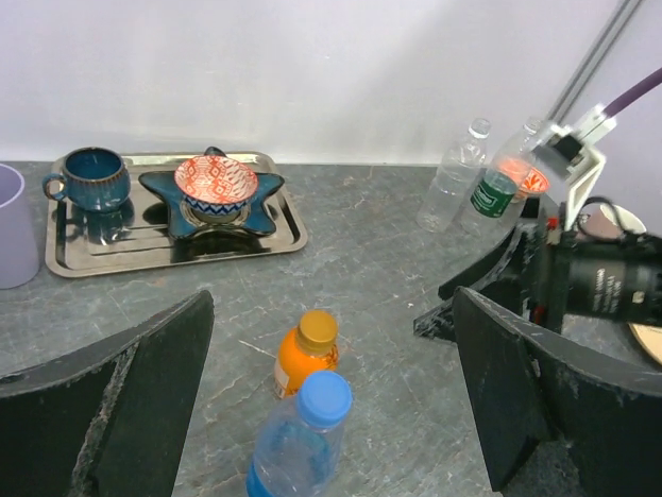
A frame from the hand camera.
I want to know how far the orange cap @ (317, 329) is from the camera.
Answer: approximately 40.5 cm
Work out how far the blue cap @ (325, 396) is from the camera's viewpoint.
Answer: approximately 24.9 cm
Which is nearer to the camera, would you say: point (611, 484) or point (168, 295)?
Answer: point (611, 484)
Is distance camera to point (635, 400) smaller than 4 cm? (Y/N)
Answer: N
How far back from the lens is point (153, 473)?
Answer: approximately 10.2 cm
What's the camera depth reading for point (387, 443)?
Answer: approximately 46.0 cm
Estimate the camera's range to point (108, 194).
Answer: approximately 58.3 cm
